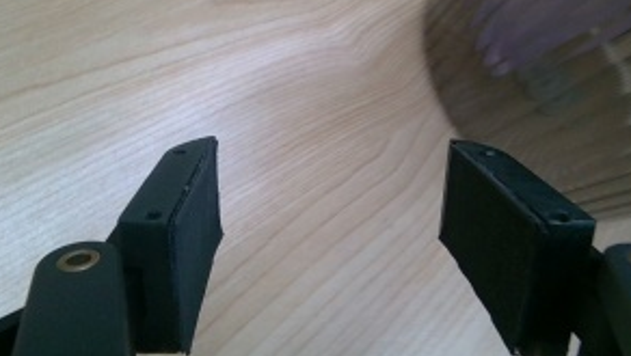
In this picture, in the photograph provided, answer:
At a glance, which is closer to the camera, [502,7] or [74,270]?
[74,270]

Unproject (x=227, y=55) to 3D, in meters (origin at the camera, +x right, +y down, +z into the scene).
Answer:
(-0.038, -0.053, 0.198)

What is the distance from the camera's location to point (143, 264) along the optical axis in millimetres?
73

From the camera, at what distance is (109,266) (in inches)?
2.65

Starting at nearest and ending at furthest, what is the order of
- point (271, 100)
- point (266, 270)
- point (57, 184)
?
point (57, 184), point (266, 270), point (271, 100)

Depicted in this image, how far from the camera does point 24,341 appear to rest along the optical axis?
0.176 ft

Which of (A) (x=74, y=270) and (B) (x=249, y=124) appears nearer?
(A) (x=74, y=270)

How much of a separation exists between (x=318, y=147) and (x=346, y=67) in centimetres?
4.8

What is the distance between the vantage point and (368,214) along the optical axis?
199mm

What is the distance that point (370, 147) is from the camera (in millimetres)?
211

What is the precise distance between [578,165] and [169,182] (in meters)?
0.19

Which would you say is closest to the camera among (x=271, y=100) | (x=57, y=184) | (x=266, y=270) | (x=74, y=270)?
(x=74, y=270)

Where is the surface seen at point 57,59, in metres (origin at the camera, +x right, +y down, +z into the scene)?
(-0.096, -0.044, 0.167)

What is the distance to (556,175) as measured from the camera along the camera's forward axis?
0.725 ft

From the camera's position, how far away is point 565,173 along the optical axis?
21.7 cm

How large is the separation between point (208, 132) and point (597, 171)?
16.7 cm

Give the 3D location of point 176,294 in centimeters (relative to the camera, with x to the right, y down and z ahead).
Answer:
(-2.2, 1.9, 7.5)

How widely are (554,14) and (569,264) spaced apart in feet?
0.49

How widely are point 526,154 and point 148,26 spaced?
17.8 centimetres

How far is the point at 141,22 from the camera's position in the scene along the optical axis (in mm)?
186

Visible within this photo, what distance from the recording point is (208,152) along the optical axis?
100mm

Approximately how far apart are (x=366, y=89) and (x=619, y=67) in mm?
100

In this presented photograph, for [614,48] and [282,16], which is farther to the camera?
[282,16]
